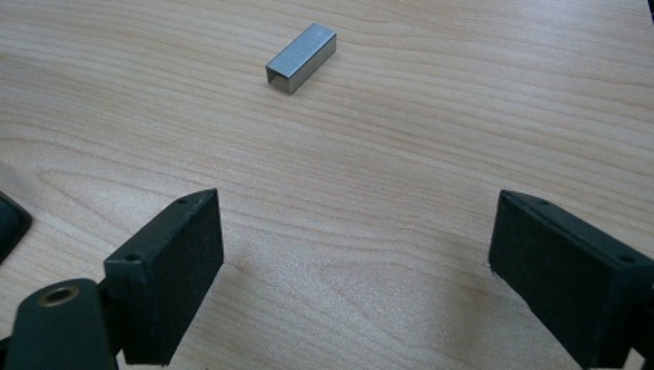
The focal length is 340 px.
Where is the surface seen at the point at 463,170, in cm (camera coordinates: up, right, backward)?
(0.5, 5.2, -12.6)

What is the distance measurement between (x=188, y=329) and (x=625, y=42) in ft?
0.747

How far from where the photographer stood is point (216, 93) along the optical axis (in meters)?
0.143

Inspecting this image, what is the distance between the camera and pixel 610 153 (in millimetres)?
131

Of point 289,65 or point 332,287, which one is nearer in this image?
point 332,287

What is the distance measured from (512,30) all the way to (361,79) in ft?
0.282

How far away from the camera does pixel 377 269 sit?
0.350ft

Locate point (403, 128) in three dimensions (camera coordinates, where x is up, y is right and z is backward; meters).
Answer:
(0.022, 0.031, -0.135)

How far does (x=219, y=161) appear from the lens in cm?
12.6

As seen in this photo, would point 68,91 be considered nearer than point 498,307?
No

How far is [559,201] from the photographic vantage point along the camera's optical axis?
0.393ft

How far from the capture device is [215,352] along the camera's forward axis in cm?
9.4

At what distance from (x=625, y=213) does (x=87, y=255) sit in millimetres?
184

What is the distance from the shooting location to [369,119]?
0.137m

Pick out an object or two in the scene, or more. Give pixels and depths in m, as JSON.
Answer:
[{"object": "staple strip", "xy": [301, 59], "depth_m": 0.140}]

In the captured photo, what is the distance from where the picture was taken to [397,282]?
0.105 metres

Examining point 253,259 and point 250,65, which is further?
point 250,65

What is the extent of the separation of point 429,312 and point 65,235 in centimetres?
12.0
